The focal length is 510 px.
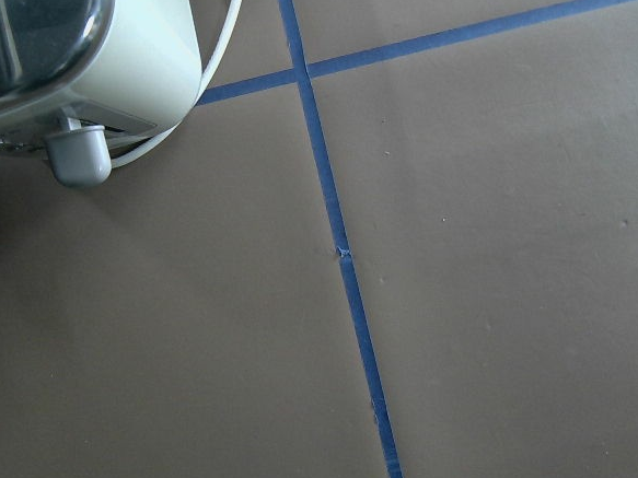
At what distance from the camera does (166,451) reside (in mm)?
382

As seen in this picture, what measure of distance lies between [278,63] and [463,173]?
0.501 feet

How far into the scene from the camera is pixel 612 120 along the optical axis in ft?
1.19

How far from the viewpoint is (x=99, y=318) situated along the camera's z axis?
373 mm

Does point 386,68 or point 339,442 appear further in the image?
point 339,442

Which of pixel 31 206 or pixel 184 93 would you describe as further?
pixel 31 206

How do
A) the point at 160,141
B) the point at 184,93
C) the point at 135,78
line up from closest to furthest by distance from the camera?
the point at 135,78, the point at 184,93, the point at 160,141

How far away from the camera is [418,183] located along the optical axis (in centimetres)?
36.6

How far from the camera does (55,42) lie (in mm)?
182

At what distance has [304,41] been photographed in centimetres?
35.6

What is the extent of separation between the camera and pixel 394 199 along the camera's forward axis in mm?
367

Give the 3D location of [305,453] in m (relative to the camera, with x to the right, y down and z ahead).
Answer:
(-0.010, 0.160, 0.383)

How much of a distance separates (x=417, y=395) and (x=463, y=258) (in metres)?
0.11

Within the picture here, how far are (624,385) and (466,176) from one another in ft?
0.64

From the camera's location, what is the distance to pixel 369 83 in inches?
14.14

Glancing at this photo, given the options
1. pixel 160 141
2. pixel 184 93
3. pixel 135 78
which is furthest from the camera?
pixel 160 141

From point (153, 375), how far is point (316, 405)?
123 millimetres

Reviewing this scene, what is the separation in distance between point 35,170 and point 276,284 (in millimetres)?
192

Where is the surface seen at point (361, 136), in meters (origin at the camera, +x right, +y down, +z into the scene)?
(0.030, -0.073, 0.363)

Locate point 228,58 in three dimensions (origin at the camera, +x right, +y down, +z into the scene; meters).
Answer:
(-0.064, -0.128, 0.357)

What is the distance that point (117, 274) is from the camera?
1.216 ft

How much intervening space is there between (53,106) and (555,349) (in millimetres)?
357

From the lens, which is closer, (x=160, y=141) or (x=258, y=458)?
(x=160, y=141)
